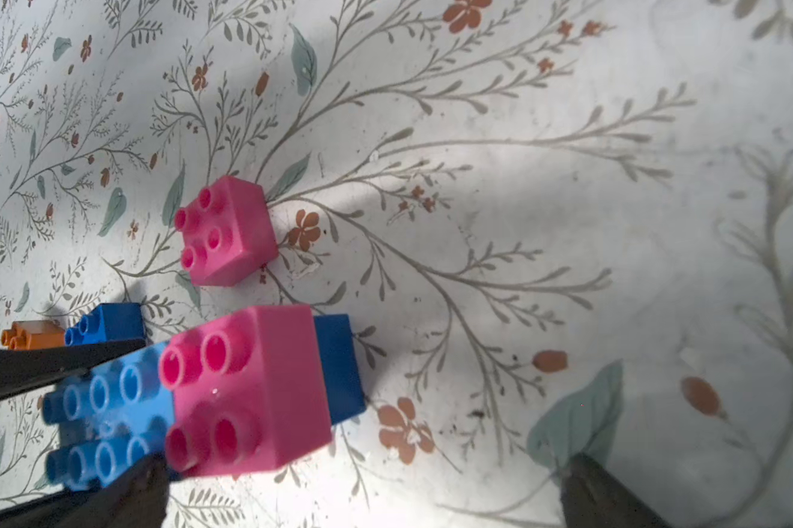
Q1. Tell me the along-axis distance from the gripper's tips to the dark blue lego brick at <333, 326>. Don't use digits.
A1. four centimetres

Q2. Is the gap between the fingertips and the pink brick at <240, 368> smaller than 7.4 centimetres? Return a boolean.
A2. true

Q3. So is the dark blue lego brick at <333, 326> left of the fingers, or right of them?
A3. left

